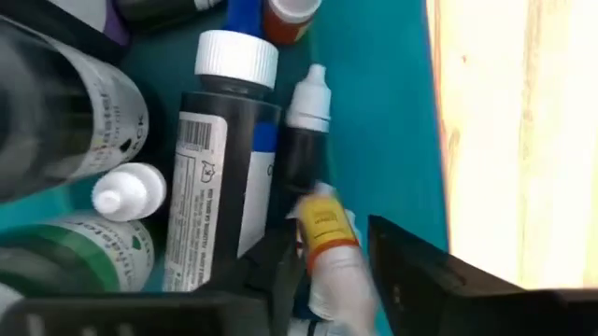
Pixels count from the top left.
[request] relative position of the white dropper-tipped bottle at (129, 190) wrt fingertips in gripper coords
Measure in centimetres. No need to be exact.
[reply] Left: 6cm, up: 2cm and back: 2cm
